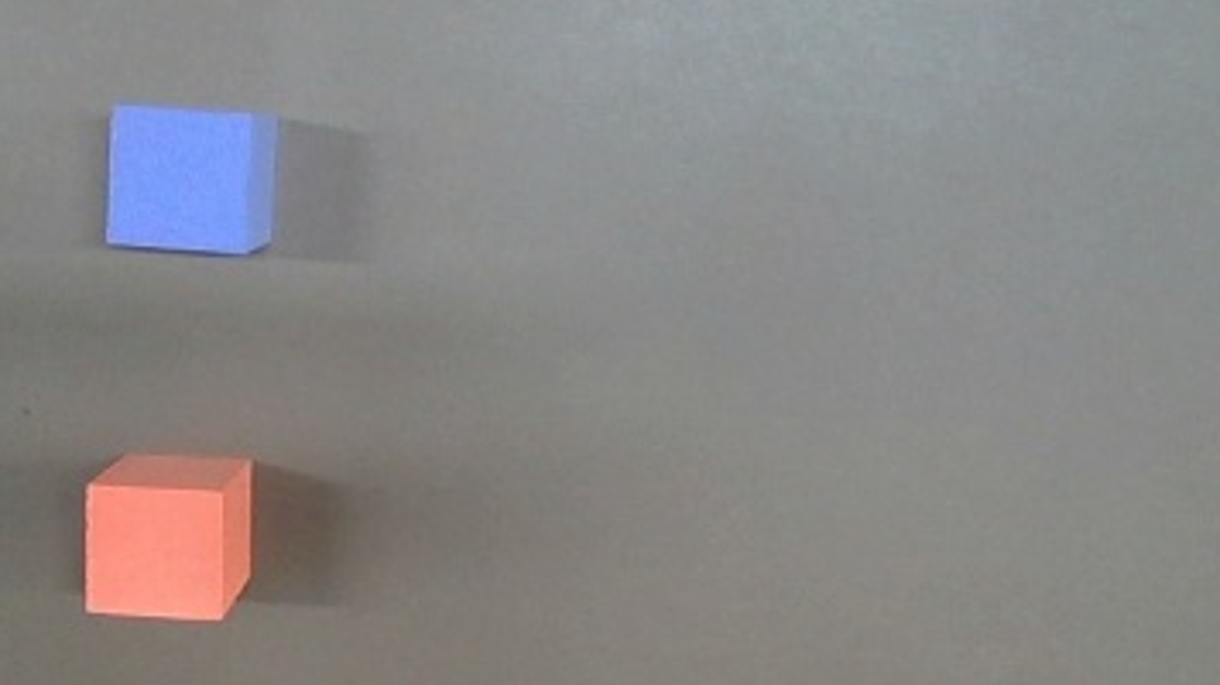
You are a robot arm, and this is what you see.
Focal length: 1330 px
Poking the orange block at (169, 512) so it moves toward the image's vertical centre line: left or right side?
Left
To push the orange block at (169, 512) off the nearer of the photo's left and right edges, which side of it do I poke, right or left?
Right
